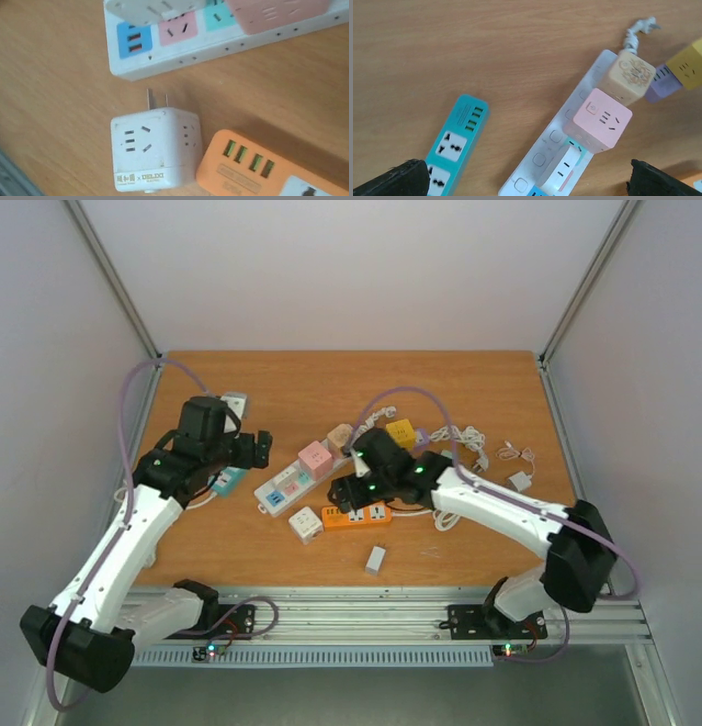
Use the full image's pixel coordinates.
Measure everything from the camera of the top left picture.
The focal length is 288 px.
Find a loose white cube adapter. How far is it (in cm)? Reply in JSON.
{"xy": [156, 150], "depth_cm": 20.1}
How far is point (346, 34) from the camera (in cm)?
21.6
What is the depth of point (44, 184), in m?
0.312
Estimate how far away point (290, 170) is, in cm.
19.3
